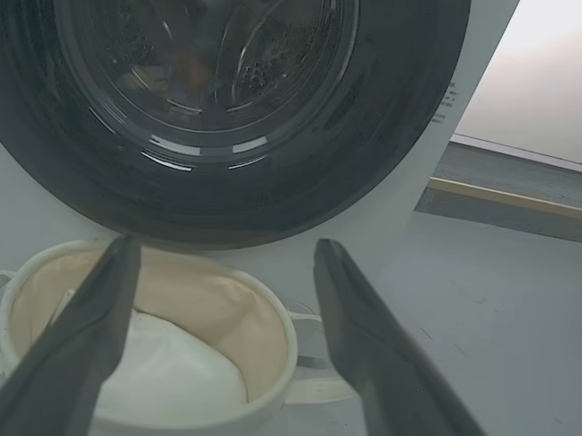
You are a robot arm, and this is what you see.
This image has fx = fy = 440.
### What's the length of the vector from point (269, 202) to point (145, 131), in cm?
16.6 cm

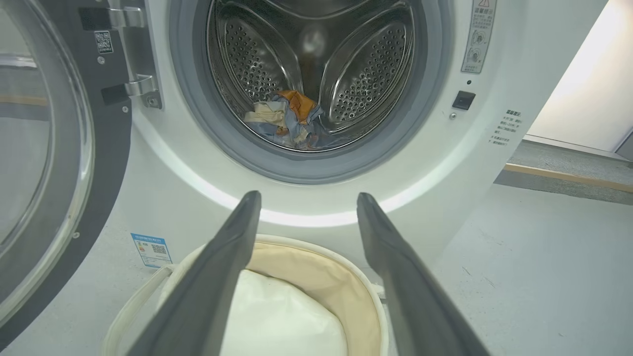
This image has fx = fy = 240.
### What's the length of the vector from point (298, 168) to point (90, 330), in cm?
51.9 cm

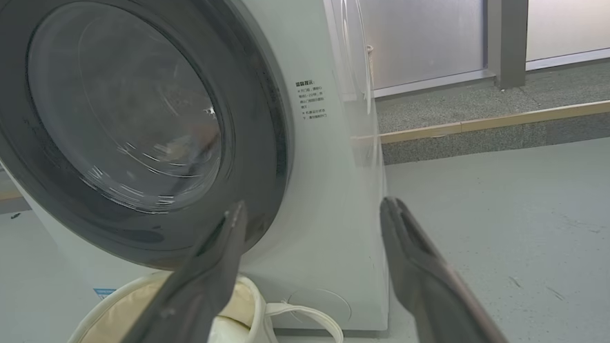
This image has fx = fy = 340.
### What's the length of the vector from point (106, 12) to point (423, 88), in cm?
110.3 cm

